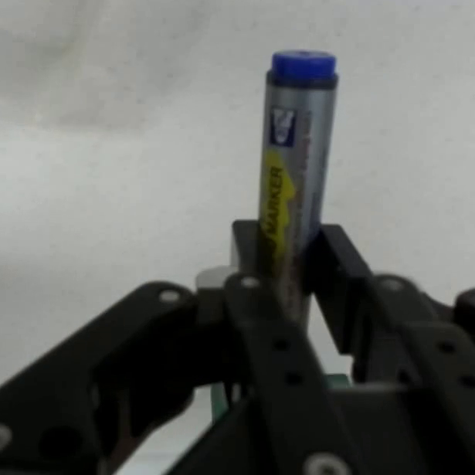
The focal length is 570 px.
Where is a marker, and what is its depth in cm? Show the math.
Location: (300, 91)
Opposite edges: (260, 184), (323, 191)
Size in pixels = √((323 − 260)² + (191 − 184)²) = 63 px
Physical size ≈ 1.7 cm
Depth = focal length × physical size / size in pixels = 570 × 1.7 / 63 = 15.4 cm
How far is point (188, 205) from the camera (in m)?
0.376
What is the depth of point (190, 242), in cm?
39.4
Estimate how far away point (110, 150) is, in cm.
35.0
